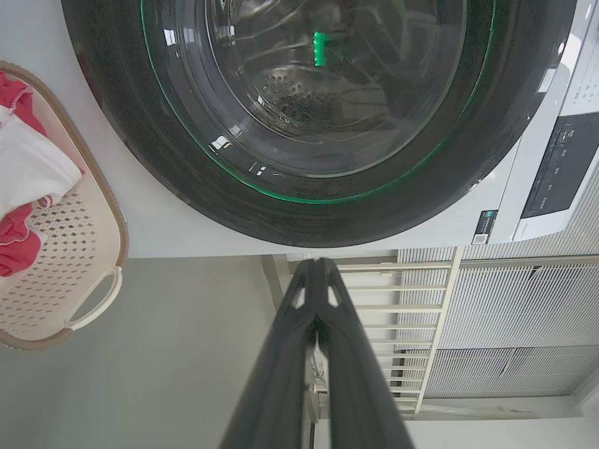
**Question:** i need the depth for pixel column 35, row 297
A rough figure will do.
**Answer:** Approx. 445 millimeters

**Question:** How distant is pixel column 38, row 35 from the door seen at column 316, row 118? A rough figure will do.
**Answer:** Approx. 368 millimeters

**Question:** For this image, is the door seen at column 316, row 118 less than 180 millimeters away from the camera? Answer yes or no.
**Answer:** No

**Question:** Judging by depth only, is pixel column 103, row 221 nearer to the viewer than pixel column 72, row 381? Answer yes or no.
**Answer:** Yes

**Question:** Camera distance of pixel column 193, row 88? A rough figure will do.
**Answer:** Approx. 405 millimeters

**Question:** Where along the depth axis is pixel column 38, row 35, counting from the camera? A rough figure will do.
**Answer:** Approx. 384 millimeters

**Question:** Depth to pixel column 203, row 106, please. A rough figure will do.
**Answer:** Approx. 418 millimeters

**Question:** dist pixel column 35, row 297 to pixel column 193, row 88? A rough figure will do.
**Answer:** Approx. 383 millimeters

